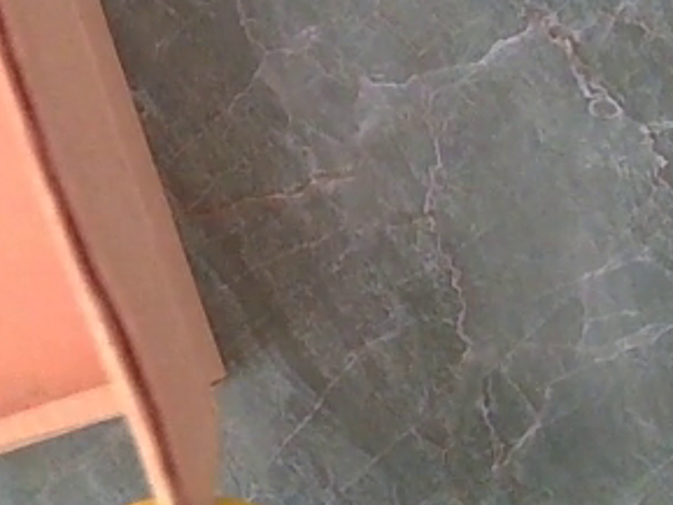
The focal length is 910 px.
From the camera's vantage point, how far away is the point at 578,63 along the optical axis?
208mm

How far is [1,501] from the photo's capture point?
21.3 cm

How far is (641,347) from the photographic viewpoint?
0.206 meters

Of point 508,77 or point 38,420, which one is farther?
point 508,77

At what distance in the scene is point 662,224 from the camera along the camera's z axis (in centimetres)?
20.6

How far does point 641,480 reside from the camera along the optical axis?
20.5 cm

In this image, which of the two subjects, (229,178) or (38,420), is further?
(229,178)

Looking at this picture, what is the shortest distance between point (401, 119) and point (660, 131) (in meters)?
0.055

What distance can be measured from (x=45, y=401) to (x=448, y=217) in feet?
0.339

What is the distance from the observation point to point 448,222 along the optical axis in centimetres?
20.9

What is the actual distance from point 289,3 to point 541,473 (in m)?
0.119

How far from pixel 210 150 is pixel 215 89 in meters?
0.015

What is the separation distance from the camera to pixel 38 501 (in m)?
0.213

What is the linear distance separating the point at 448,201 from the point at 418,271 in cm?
1.7

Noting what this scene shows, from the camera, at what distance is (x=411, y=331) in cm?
20.9

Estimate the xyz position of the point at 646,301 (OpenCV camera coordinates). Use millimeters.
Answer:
(65, 10, 206)

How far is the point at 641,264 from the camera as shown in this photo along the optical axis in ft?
0.677

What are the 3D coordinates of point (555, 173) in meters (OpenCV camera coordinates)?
(0.047, -0.018, 0.208)

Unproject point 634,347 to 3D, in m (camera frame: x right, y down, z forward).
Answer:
(0.062, 0.020, 0.206)

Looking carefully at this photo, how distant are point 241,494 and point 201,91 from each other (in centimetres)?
9.4
